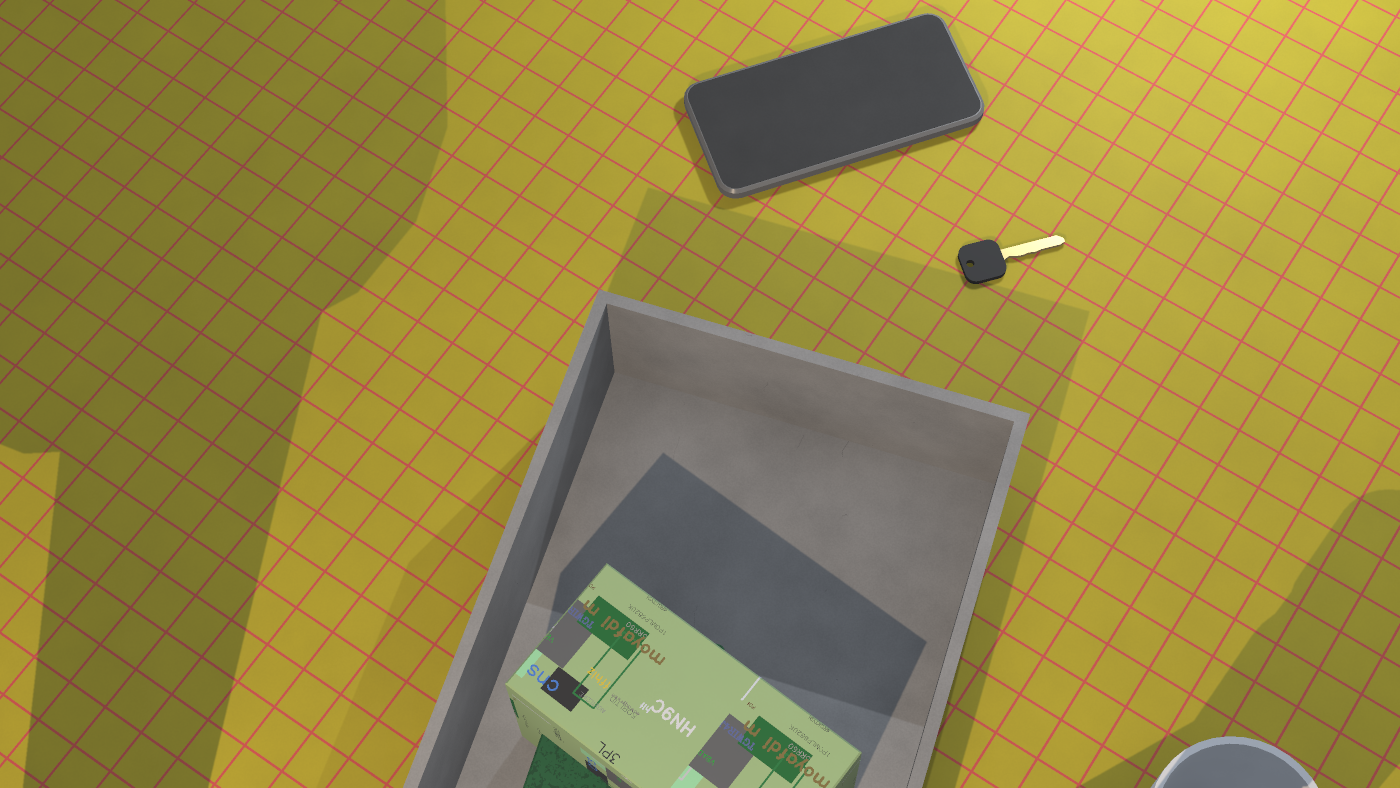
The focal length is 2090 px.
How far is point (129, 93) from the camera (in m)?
1.079
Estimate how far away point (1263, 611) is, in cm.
95.4
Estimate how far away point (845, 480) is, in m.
0.981
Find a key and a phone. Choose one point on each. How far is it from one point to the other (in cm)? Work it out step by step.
Key: pixel (995, 257), depth ≈ 102.9 cm
Phone: pixel (832, 105), depth ≈ 106.1 cm
Offset in the image plane ≈ 11.1 cm
Depth offset = 106.1 − 102.9 = 3.2 cm
Distance = √(offset in the image plane² + depth offset²) = √(11.1² + 3.2²) = 11.6 cm
